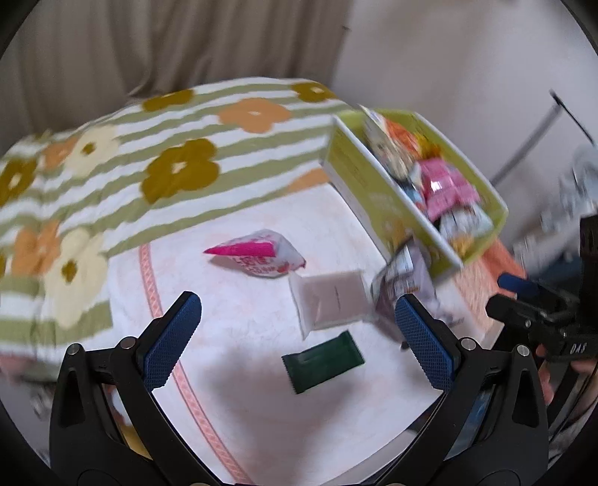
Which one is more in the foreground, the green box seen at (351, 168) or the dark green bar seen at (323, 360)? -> dark green bar
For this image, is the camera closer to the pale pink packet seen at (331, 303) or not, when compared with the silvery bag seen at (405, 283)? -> No
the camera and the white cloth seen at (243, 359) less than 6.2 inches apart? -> No
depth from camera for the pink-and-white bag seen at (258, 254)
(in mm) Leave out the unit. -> 261
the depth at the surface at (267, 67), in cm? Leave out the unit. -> 112.7
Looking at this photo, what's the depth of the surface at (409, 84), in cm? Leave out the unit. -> 86.8
